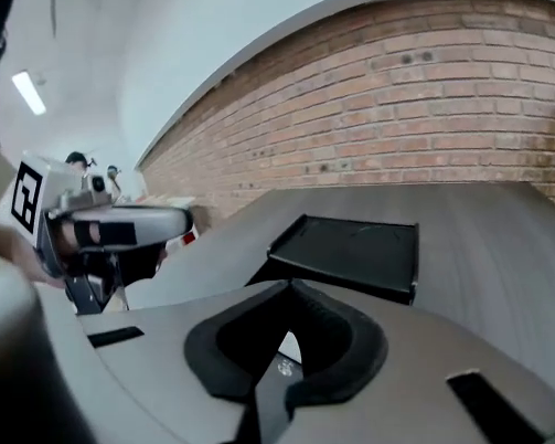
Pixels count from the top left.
How far is point (152,113) from where the picture was taken? I need it in centimetres.
Answer:
116.0 cm
need distance point (264,72) to point (289,218)
I need it in centimetres.
Answer:
68.2 cm
how far is point (386,169) from point (335,138) in real life
I need it in centimetres.
Answer:
23.7 cm
What is the depth value of point (289,218)? I need it in centimetres.
Answer:
57.2 cm
Going by depth from the camera, is point (155,295) the nearer one relative to point (386,169)? Return a boolean.
Answer:
true
What's nearer the camera in this picture, point (255,296) or point (335,138)?
Answer:
point (255,296)
i need the depth for point (264,72)
I need it in centimetres.
Answer:
59.1 cm
Could you tell me how far apart point (255,296) and point (152,113) really are? I need it in centimetres.
Answer:
186.8 cm
